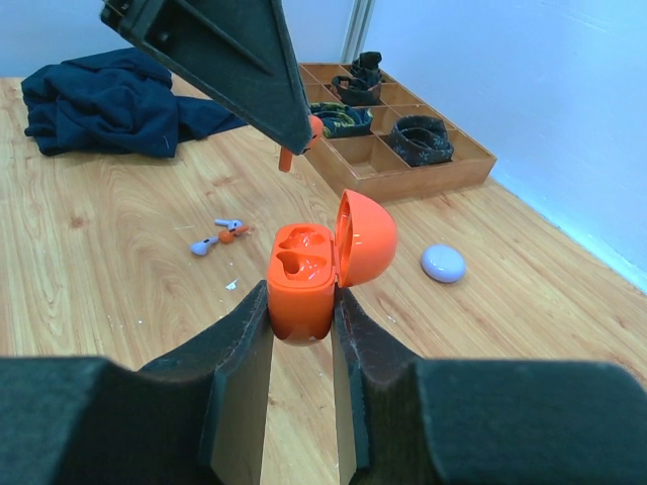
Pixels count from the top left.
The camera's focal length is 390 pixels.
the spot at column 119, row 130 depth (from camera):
46 centimeters
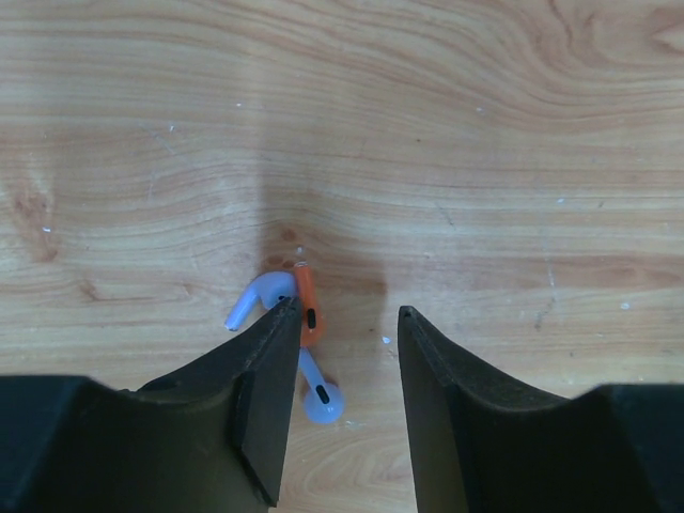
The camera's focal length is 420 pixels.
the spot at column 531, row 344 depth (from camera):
18 centimeters
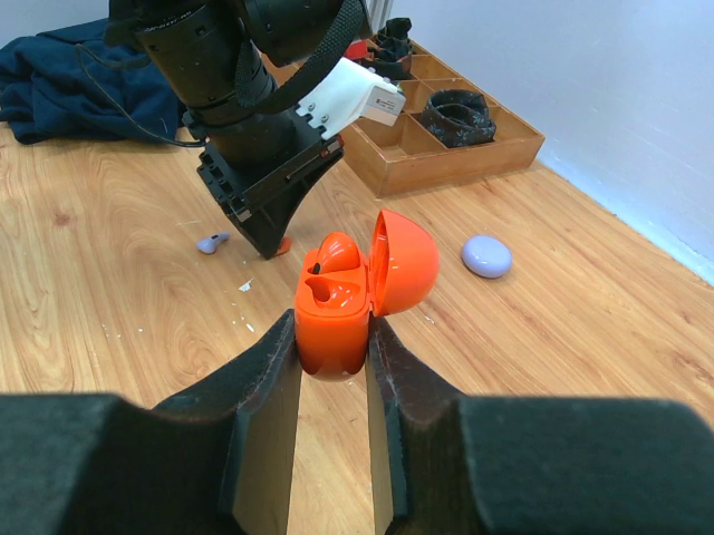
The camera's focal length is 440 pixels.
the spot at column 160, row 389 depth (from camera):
29 centimeters
